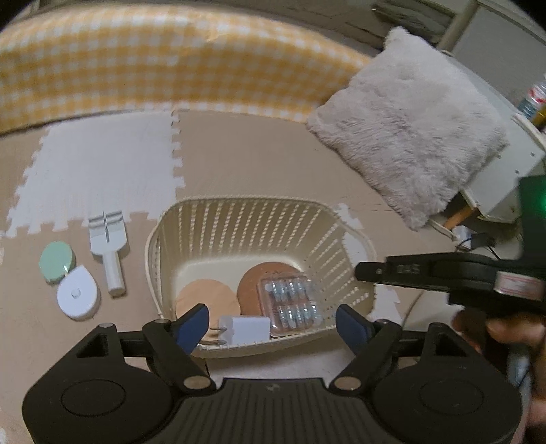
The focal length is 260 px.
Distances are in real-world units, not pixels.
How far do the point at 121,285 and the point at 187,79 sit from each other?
1.333ft

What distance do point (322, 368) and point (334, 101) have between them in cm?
53.9

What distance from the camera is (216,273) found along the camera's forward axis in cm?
29.3

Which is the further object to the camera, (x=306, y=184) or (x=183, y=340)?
(x=306, y=184)

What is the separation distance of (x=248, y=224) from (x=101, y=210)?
0.207 metres

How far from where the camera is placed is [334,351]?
0.287 m

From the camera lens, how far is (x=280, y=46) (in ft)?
1.230

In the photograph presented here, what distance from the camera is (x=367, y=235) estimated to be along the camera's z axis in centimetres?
42.7

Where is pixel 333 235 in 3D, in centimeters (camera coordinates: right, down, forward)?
(6.9, -1.5, 28.3)

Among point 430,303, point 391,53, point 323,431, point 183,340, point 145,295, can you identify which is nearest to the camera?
point 323,431

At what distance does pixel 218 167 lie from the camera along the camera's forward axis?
1.301ft

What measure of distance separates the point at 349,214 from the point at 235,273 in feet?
0.810

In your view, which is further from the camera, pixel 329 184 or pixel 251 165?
pixel 329 184

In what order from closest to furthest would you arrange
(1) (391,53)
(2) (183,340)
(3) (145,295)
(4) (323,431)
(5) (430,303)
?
1. (4) (323,431)
2. (2) (183,340)
3. (3) (145,295)
4. (5) (430,303)
5. (1) (391,53)

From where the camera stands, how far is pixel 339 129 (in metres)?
0.504

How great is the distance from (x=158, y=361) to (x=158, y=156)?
15.14 inches

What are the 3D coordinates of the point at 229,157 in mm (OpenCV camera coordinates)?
(-74, -158, 419)

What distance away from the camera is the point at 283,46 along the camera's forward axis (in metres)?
0.376

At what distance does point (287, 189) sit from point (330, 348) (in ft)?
0.856

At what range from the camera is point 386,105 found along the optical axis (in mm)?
418

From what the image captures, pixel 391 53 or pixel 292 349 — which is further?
pixel 391 53

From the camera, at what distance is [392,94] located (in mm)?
405

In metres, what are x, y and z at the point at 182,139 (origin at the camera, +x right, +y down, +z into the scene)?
(-0.162, -0.198, 0.410)
